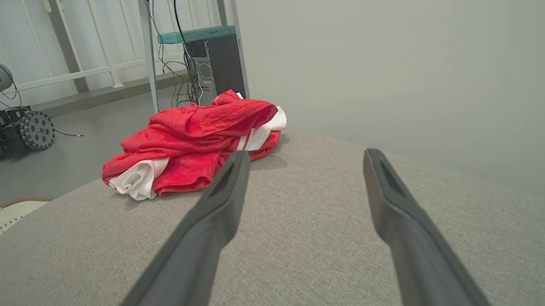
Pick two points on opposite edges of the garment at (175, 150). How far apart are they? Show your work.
True span ≈ 27.7 cm
Edges: (102, 173), (285, 118)
Apparent span = √((285 − 102)² + (173 − 118)²) = 191 px
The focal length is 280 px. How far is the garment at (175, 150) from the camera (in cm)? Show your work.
Depth = focal length × true span ÷ apparent span = 280 × 27.7 ÷ 191 = 40.6 cm
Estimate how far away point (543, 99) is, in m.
0.51
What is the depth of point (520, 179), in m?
0.57
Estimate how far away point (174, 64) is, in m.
2.80
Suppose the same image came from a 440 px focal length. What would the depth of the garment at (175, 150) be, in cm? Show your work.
Depth = focal length × true span ÷ apparent span = 440 × 27.7 ÷ 191 = 63.8 cm
